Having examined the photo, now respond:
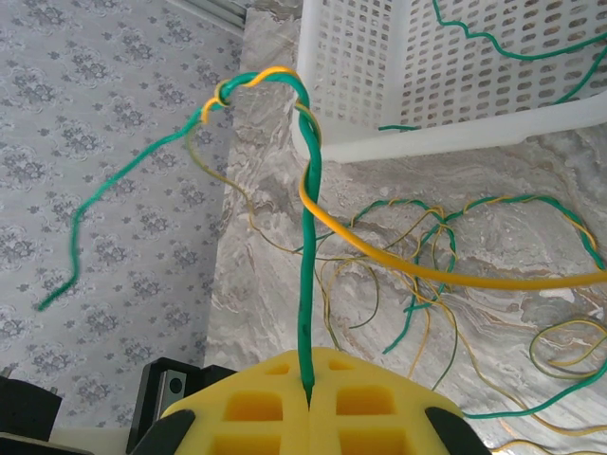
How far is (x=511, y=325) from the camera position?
28.3 centimetres

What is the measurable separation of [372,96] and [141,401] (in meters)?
0.33

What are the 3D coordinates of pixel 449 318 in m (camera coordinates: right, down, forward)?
(0.126, 0.079, 0.321)

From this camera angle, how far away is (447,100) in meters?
0.34

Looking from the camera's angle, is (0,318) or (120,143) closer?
(0,318)

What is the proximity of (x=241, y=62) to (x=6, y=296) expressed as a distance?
0.52 metres

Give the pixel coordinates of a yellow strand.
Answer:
(380,257)

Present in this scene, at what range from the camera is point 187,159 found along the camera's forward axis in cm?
68.6

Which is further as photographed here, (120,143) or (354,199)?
(120,143)

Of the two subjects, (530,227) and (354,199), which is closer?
(530,227)

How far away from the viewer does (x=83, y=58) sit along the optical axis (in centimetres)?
57.0

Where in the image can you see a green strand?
[306, 265]

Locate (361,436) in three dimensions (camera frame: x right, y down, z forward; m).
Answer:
(0.009, 0.033, 0.059)

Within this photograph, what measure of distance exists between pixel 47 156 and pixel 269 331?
42.0 cm

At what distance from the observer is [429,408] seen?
0.06 m

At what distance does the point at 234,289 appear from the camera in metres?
0.60

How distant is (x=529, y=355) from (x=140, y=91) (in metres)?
0.66

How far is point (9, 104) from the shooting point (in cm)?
51.7

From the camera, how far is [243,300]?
0.58 m

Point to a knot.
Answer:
(256, 81)
